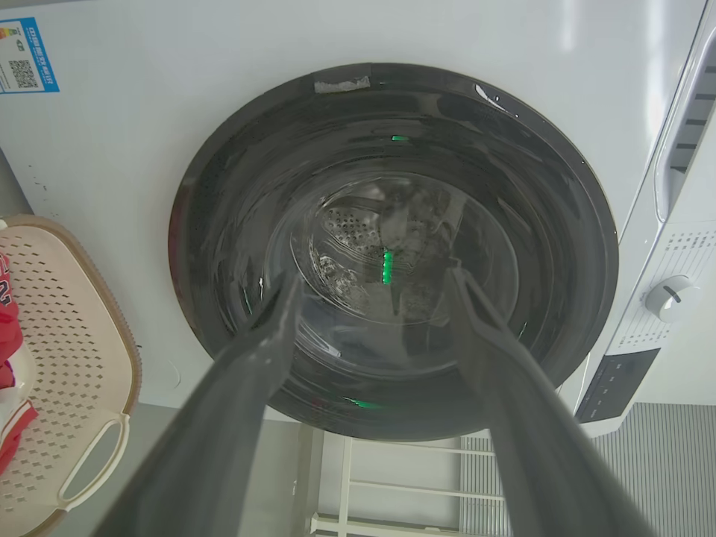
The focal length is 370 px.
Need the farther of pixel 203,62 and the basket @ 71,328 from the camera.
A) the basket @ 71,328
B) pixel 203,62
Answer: A) the basket @ 71,328
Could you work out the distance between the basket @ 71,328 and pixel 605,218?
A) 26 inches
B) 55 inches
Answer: A) 26 inches
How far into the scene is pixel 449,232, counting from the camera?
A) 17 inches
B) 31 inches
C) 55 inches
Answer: A) 17 inches
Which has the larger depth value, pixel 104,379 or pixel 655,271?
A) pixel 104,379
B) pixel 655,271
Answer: A) pixel 104,379
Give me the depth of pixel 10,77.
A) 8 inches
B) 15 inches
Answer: B) 15 inches
